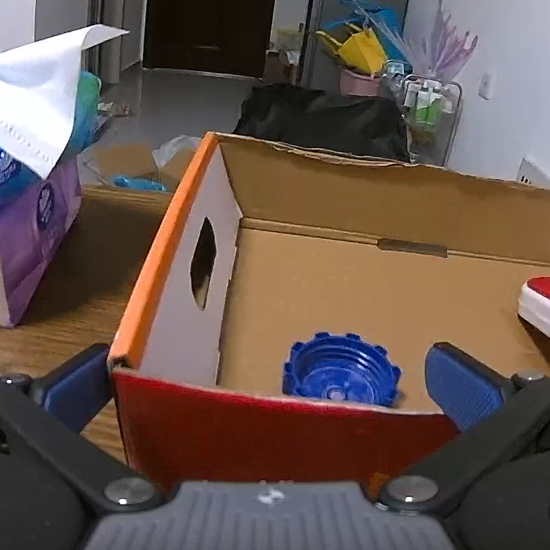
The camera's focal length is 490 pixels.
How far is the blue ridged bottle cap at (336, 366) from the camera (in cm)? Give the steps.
Real size ≈ 5.4 cm
Edge pixels: (286, 361), (400, 373)
Apparent size = sqrt((400 - 286)^2 + (373 - 361)^2) = 115 px
Distance = focal length * real size / apparent size = 490 * 5.4 / 115 = 23.0 cm
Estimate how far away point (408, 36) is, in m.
2.47
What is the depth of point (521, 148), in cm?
132.4
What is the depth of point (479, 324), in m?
0.29
